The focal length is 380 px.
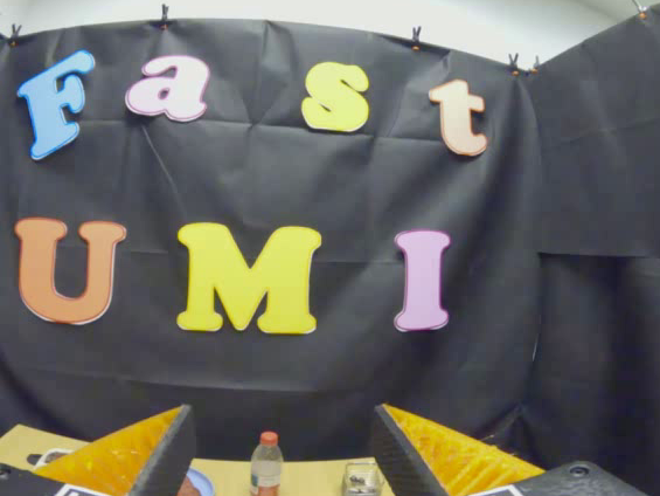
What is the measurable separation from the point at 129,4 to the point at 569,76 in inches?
58.86

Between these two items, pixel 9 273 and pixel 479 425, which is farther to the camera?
pixel 479 425

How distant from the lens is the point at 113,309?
0.836 meters

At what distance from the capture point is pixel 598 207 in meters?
0.829

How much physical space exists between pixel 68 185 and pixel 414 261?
967 mm

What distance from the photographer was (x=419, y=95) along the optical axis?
1.041 metres

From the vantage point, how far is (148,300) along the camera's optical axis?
867 mm

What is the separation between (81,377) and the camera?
0.781 metres

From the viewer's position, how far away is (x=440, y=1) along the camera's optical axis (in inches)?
43.85

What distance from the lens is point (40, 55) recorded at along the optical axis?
0.786 metres

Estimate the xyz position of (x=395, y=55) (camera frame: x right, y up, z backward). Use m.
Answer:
(0.224, 0.695, -1.037)

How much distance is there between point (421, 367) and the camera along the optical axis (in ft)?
3.317

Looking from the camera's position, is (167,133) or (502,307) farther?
(502,307)

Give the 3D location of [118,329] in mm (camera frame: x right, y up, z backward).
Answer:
(-536, -242, -835)

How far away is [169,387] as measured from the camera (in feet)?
2.812

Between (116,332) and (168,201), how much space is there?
415 millimetres

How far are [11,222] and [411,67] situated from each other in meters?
1.313

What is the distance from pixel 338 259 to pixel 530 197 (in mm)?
654

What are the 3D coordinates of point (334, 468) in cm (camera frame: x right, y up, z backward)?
(2.8, -62.7, -78.5)

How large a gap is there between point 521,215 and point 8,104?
165.3cm

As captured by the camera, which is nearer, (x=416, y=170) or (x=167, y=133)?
(x=167, y=133)
